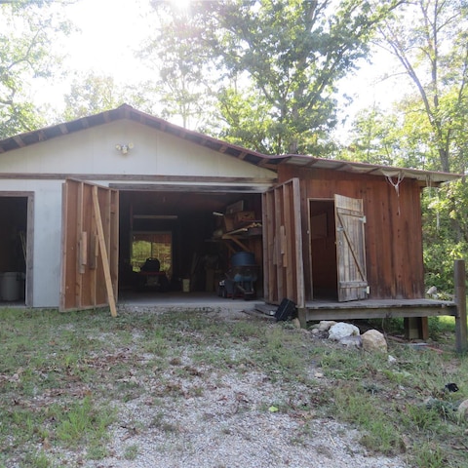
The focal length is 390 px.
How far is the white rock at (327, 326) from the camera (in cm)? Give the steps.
Edges: (317, 324), (334, 324)
True span ≈ 26.2 cm
Span in pixels = 334 − 317 = 17 px
Depth = focal length × true span ÷ span in pixels = 390 × 26.2 ÷ 17 = 601.1 cm
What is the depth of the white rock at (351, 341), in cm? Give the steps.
Edges: (338, 342), (361, 342)
True span ≈ 30.1 cm
Span in pixels = 361 − 338 = 23 px
Depth = focal length × true span ÷ span in pixels = 390 × 30.1 ÷ 23 = 510.4 cm
